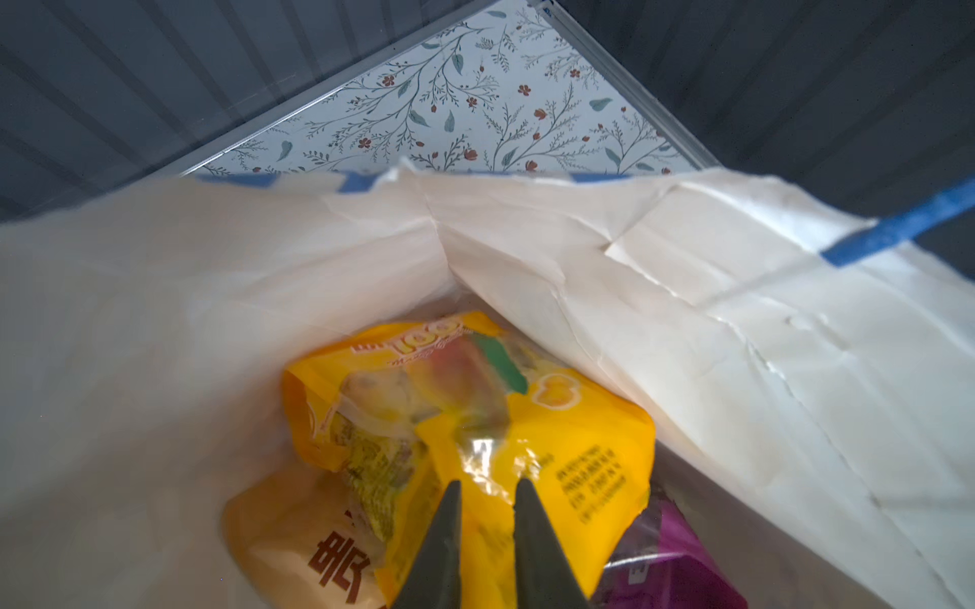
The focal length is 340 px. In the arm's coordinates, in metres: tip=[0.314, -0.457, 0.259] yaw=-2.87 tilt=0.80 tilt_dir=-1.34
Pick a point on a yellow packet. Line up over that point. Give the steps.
Yellow packet: at (475, 411)
Where the gripper would land: (483, 494)
Gap right in the picture: about -0.002 m
Gap up in the picture: about 0.024 m
Picture right, in the arm's axes = (cos(yaw), sin(yaw)) = (cos(-2.87), sin(-2.87)) = (-0.963, -0.268)
Picture up, in the arm's axes = (-sin(yaw), cos(yaw)) = (0.268, -0.963)
Move = gap right * picture right + gap up * picture up = -0.002 * (-0.963, -0.268) + 0.024 * (0.268, -0.963) = (0.008, -0.023) m
Target = tip + move = (0.314, -0.457) + (0.008, -0.023) = (0.322, -0.480) m
Length of the move = sqrt(0.008^2 + (-0.023)^2) = 0.024 m
Lined up to begin with (within 0.02 m)? 0.024 >= 0.02, so no
